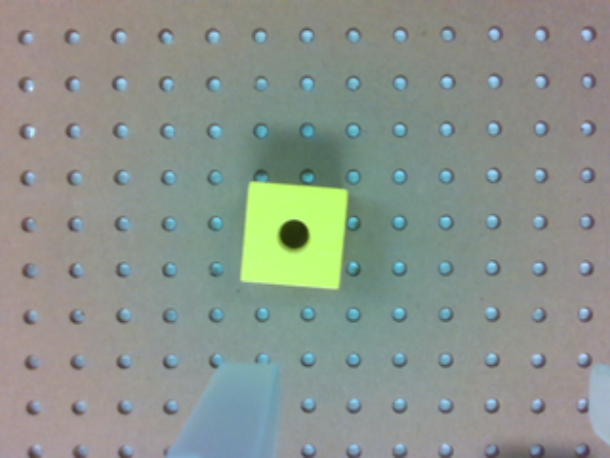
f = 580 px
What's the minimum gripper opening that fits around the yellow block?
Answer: 0.049 m.
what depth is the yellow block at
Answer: 0.307 m.
